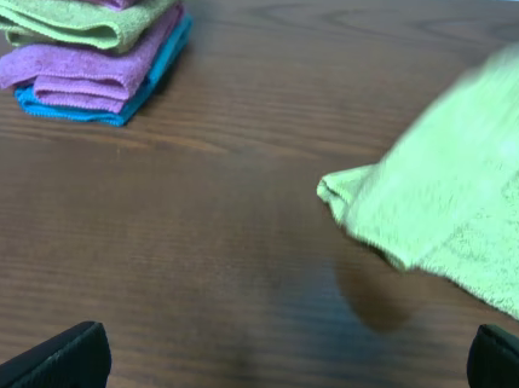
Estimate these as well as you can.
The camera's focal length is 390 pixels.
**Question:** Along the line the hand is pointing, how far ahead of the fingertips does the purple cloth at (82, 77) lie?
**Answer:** 24.2 centimeters ahead.

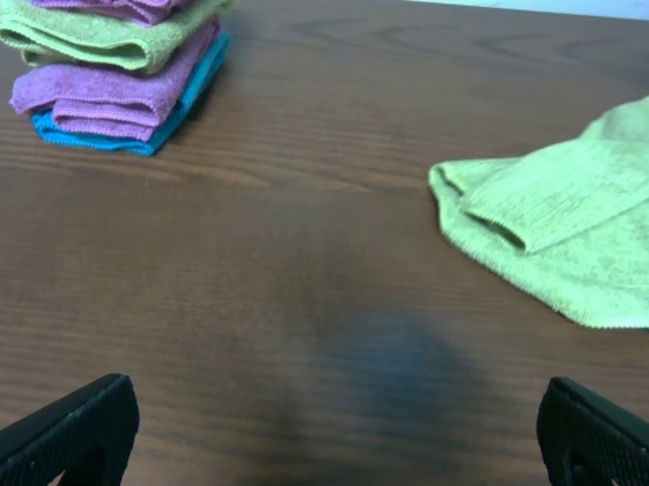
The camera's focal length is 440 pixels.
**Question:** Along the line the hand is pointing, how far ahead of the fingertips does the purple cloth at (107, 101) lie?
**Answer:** 24.2 centimeters ahead.

